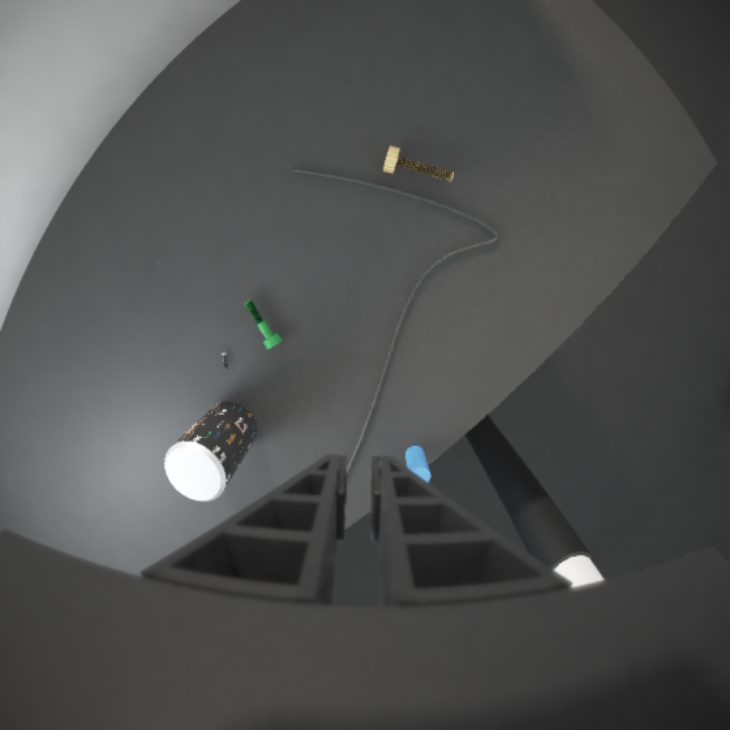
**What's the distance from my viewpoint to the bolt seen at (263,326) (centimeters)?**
39.6 cm

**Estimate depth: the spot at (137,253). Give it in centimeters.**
38.8 cm

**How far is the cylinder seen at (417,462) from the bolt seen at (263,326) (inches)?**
8.8 in

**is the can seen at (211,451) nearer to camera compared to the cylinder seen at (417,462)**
yes

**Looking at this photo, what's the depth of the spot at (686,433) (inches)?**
50.0 in

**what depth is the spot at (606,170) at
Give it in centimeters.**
35.6 cm

